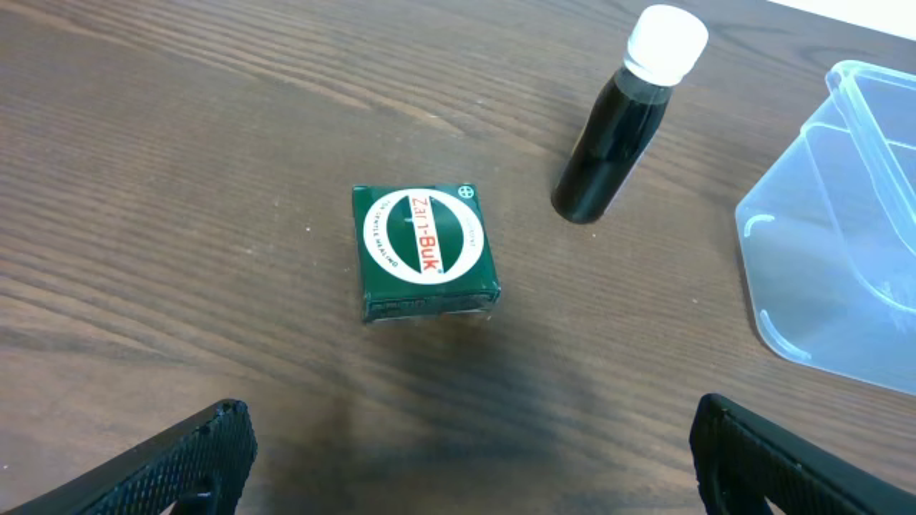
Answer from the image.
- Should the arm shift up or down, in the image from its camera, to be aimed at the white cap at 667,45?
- up
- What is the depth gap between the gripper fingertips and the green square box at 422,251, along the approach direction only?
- 12.0 cm
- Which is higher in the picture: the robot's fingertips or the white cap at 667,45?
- the white cap at 667,45
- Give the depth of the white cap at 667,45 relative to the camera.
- 19.3 cm
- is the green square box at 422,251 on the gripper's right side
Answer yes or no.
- no
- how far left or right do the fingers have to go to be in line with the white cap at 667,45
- right 8.7 cm
